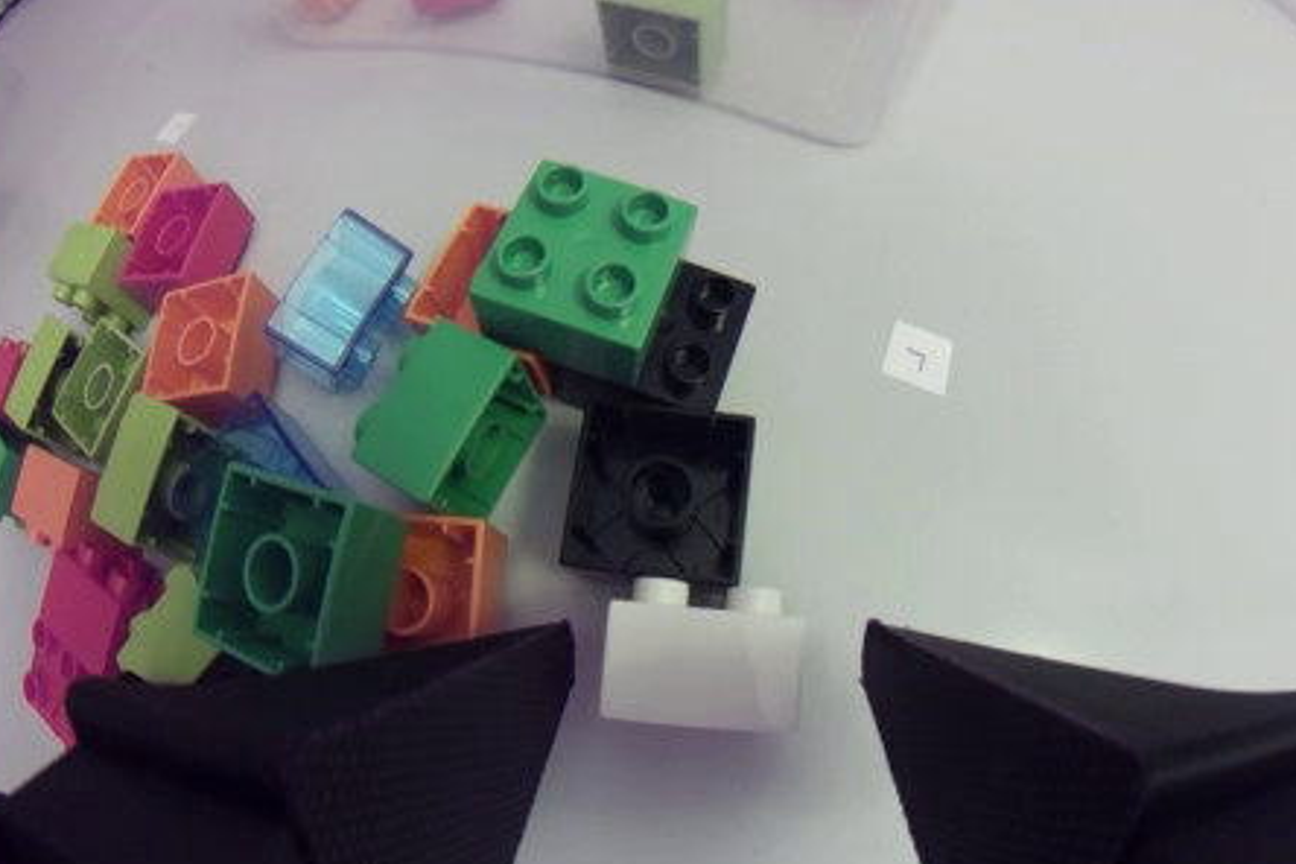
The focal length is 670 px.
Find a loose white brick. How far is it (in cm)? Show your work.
Pixel: (702, 666)
Edge pixels: (606, 647), (801, 665)
Size in the image = sqrt((801 - 606)^2 + (665 - 647)^2) = 196 px
Real size: about 3.1 cm
Distance from the camera = focal length * real size / size in the image = 670 * 3.1 / 196 = 10.6 cm
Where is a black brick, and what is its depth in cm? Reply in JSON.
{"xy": [658, 500], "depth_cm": 12.1}
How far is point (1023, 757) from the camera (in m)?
0.062
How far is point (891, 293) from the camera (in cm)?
15.7
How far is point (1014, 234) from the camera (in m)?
0.166
